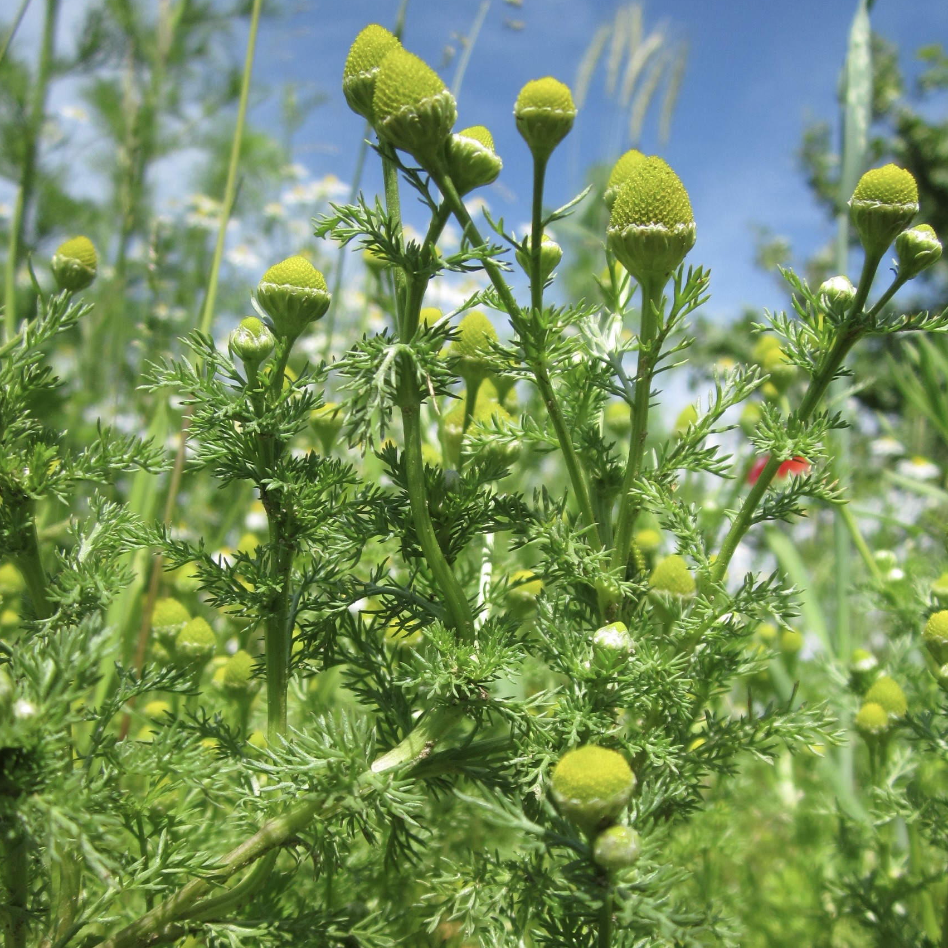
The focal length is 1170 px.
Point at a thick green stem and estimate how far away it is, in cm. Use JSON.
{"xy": [534, 360], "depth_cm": 9.8}
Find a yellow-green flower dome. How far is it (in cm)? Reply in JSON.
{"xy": [652, 224], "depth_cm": 9.8}
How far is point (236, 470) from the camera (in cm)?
10.2
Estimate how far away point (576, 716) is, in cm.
9.8
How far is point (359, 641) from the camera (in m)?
0.113
